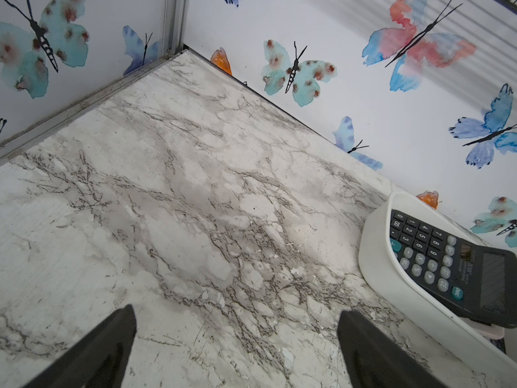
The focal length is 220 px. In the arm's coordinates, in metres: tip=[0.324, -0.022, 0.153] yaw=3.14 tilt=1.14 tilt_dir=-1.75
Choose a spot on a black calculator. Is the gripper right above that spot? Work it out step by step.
Black calculator: pixel (471, 275)
Going straight down, the gripper lands at: (179, 347)
Error right in the picture ≈ 0.341 m
Error up in the picture ≈ 0.074 m
Picture right, in the arm's axes = (cos(yaw), sin(yaw)) = (cos(3.14), sin(3.14)) = (-1.000, 0.002)
Picture up, in the arm's axes = (-sin(yaw), cos(yaw)) = (-0.002, -1.000)
Move = error right · picture right + error up · picture up = 0.341 · (-1.000, 0.002) + 0.074 · (-0.002, -1.000) = (-0.341, -0.073) m
Target = tip + move = (0.324, -0.022) + (-0.341, -0.073) = (-0.017, -0.095) m
Distance to move = √((-0.341)² + (-0.073)²) = 0.349 m
Lined up (within 0.02 m)? 0.349 ≥ 0.02, so no
